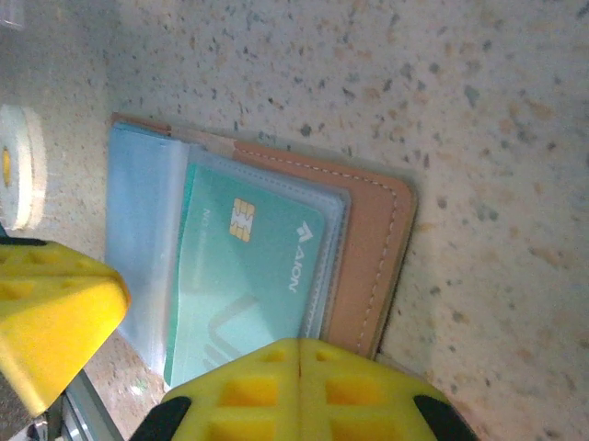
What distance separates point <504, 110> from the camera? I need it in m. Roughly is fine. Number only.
0.06
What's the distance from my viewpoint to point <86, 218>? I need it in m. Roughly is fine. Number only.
0.23
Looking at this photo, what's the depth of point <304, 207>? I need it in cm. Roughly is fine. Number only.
9
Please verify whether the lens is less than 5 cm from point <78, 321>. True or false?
false
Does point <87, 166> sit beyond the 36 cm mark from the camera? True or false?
false
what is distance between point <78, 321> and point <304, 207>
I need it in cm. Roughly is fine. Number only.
8
